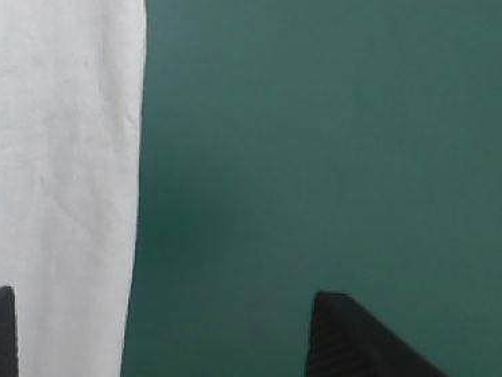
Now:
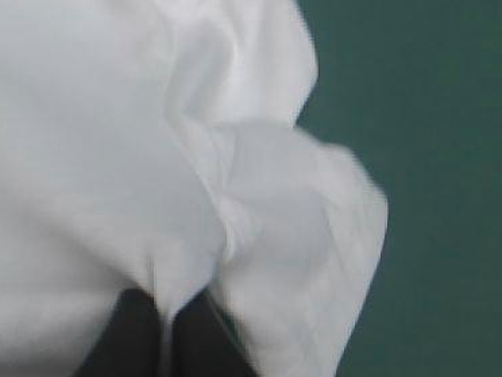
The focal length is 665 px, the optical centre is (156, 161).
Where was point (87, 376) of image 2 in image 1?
on the gripper
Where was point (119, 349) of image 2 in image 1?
on the gripper
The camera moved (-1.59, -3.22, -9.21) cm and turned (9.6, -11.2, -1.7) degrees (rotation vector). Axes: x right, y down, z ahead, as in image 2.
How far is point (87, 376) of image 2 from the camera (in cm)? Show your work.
Match in image 1: it moves with the camera, so can't triangulate
Estimated depth ≈ 8.8 cm
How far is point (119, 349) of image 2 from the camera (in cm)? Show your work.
Match in image 1: it moves with the camera, so can't triangulate
Estimated depth ≈ 9.5 cm
